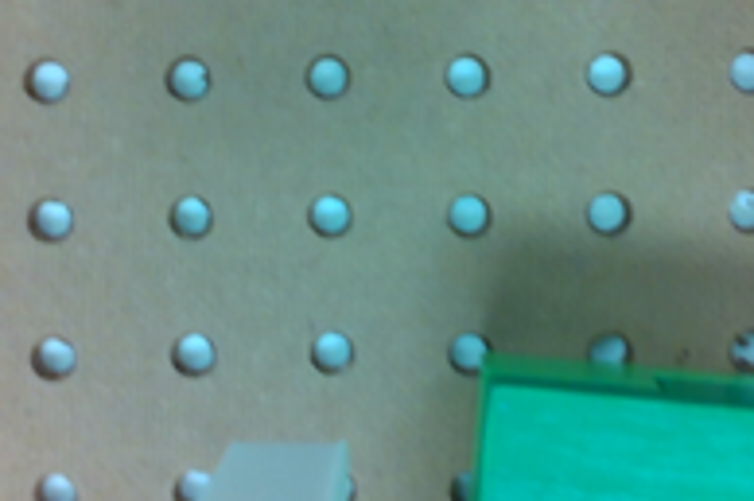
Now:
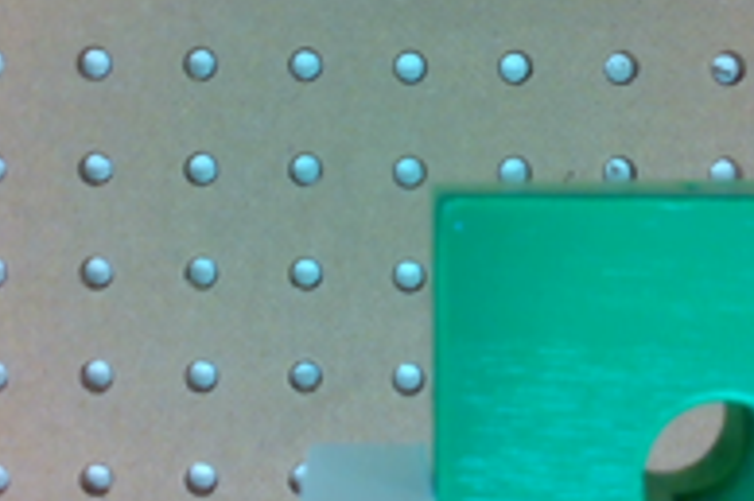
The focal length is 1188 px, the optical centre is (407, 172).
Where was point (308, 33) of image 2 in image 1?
[333, 174]
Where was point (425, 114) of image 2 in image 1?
[491, 279]
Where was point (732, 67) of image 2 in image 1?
out of view
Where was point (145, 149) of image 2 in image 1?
[121, 332]
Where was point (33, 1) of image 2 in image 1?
out of view
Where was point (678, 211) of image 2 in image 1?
moved
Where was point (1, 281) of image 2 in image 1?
out of view
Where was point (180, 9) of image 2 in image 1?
[164, 148]
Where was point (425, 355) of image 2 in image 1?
out of view
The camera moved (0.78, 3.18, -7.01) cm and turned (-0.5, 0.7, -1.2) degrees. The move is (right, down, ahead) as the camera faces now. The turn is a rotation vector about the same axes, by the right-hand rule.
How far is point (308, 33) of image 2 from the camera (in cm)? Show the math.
In image 1: (333, 174)
Lens distortion: small
Corrected for the turn = (333, 174) rotated by (0.5, -0.7, 1.2) degrees = (318, 162)
Parallax in y = 162 − 33 = 129 px
Pixels from centre = 162 − 172 = -10 px
Depth = (focal length × move down − pixels from centre × move ahead) / parallax = (1188 × 3.18 − (-10) × (-7.01)) / 129 = (3777.84 − 70.1) / 129 = 3707.74 / 129 = 28.7 cm
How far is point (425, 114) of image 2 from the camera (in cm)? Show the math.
In image 1: (491, 279)
Lens distortion: small
Corrected for the turn = (491, 279) rotated by (0.5, -0.7, 1.2) degrees = (474, 270)
Parallax in y = 270 − 114 = 156 px
Pixels from centre = 270 − 172 = 98 px
Depth = (focal length × move down − pixels from centre × move ahead) / parallax = (1188 × 3.18 − 98 × (-7.01)) / 156 = (3777.84 − (-686.98)) / 156 = 4464.82 / 156 = 28.6 cm
